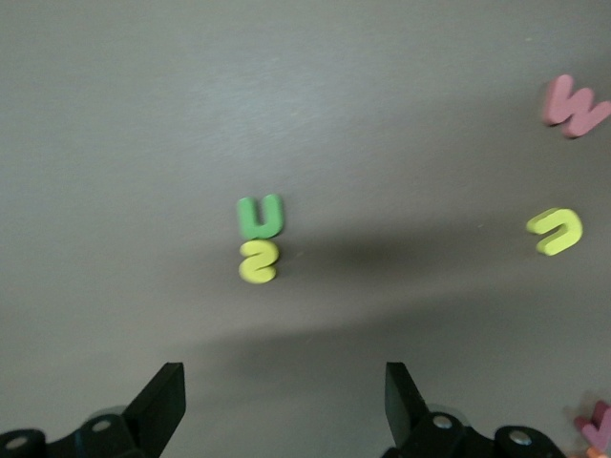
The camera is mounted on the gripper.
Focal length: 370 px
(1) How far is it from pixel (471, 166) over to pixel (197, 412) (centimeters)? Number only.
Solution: 22.4
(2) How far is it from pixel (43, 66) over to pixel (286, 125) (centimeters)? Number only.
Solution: 13.8
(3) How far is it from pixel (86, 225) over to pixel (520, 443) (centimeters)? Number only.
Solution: 22.8
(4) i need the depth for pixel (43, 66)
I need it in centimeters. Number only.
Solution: 20.3
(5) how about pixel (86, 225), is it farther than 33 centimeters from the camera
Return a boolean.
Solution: false
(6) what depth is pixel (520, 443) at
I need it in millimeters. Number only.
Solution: 95
